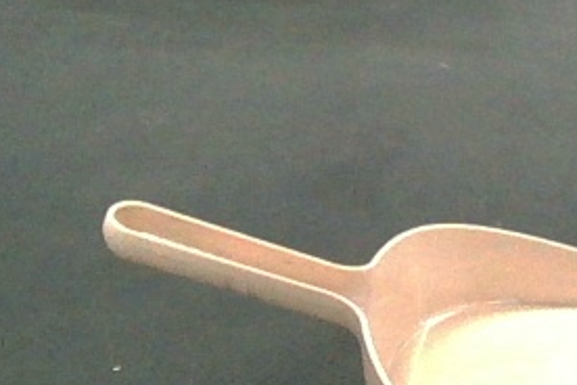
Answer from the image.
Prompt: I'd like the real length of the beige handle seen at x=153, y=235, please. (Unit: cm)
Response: Best guess, 11.9 cm.

